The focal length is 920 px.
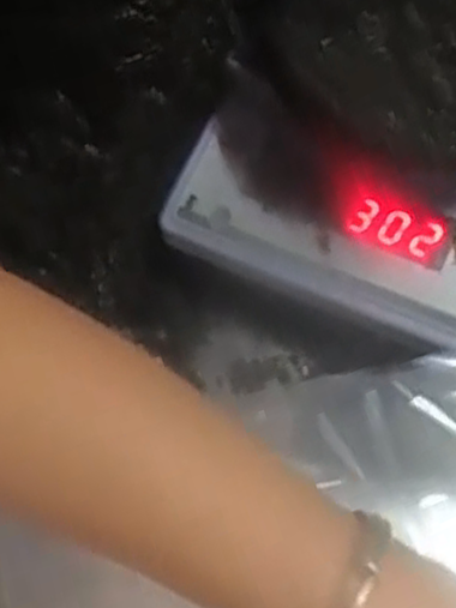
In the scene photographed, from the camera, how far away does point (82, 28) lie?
63.7 cm

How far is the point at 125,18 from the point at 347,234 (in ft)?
0.715

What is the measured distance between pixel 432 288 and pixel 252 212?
0.119m

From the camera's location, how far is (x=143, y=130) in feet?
2.184

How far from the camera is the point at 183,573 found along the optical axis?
0.964 feet

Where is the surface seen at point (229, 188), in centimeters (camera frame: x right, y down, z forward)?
(0.1, -7.3, 57.8)

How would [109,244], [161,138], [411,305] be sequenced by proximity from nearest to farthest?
[411,305], [109,244], [161,138]

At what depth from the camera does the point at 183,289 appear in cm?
58.3

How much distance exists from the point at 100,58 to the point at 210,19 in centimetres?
9.1

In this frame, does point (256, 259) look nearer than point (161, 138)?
Yes

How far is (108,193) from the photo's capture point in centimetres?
61.9

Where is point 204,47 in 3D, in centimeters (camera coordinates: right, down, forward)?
(-1.8, -19.4, 68.1)

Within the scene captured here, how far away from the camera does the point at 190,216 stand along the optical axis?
574 millimetres

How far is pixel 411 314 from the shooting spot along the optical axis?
1.762 ft

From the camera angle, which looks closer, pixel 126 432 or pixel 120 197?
pixel 126 432

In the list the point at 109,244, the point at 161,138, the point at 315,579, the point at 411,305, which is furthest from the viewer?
the point at 161,138

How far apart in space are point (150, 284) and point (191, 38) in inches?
7.88

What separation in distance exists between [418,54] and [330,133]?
0.067 metres

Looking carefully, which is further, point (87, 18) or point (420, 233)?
point (87, 18)

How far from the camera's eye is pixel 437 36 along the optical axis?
52.1 cm

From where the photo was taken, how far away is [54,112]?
0.660 m

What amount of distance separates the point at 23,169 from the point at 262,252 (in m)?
0.185

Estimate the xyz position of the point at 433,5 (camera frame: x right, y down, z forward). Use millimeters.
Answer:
(125, -182, 548)
